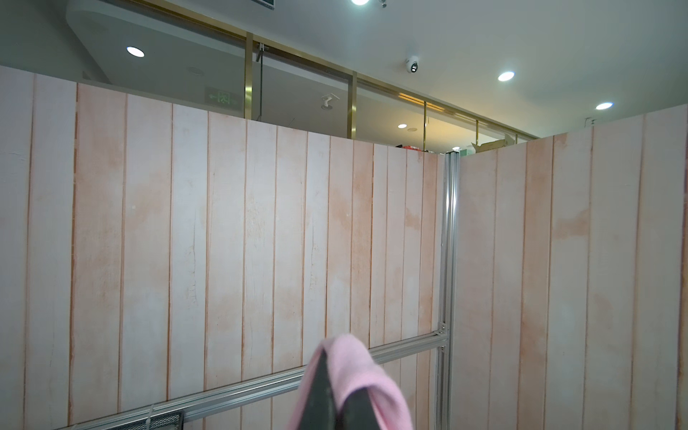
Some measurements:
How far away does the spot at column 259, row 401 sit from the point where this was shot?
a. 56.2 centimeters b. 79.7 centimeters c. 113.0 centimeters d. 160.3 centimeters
a.
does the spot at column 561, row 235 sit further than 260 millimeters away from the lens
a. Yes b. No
a.
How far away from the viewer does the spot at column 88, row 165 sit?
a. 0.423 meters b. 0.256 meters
a.
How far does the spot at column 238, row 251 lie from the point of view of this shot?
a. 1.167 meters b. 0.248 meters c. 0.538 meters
c.
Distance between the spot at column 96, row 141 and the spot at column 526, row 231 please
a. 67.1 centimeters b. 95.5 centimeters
b.
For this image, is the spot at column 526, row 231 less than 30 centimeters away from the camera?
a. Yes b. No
b.
